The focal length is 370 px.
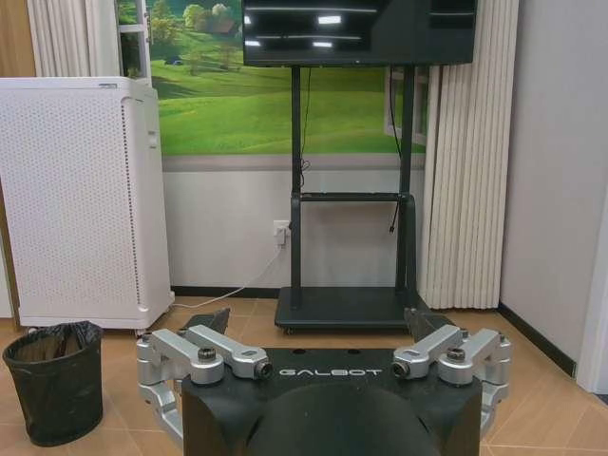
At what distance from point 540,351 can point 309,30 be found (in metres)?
1.606

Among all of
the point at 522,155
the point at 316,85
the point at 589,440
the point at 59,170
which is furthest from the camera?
the point at 316,85

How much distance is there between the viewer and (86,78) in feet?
4.468

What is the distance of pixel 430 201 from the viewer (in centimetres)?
175.0

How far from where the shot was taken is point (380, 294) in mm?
1860

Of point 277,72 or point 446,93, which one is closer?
point 446,93

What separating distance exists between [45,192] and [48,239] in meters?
0.193

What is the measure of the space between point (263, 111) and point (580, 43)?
1285 millimetres

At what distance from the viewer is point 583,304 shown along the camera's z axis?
126.3 centimetres

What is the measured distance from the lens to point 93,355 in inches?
40.18

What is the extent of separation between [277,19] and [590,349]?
1.666 metres

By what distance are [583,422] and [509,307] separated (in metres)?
0.701

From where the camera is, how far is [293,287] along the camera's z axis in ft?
5.489

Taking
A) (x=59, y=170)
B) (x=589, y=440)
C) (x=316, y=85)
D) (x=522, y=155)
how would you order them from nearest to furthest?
(x=589, y=440), (x=59, y=170), (x=522, y=155), (x=316, y=85)

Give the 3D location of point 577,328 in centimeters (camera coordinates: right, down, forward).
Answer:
(97.9, 34.8, 129.6)

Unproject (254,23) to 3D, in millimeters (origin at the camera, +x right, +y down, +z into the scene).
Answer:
(-186, -854, 1527)

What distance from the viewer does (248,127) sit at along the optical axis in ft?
6.142

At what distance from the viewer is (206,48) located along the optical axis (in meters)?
1.809

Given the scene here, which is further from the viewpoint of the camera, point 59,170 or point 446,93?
point 446,93

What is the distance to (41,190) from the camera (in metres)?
1.454

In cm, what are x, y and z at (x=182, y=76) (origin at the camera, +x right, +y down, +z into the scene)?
(-57.8, -76.3, 184.1)

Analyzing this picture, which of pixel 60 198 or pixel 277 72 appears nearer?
pixel 60 198

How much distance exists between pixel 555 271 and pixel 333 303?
903 mm
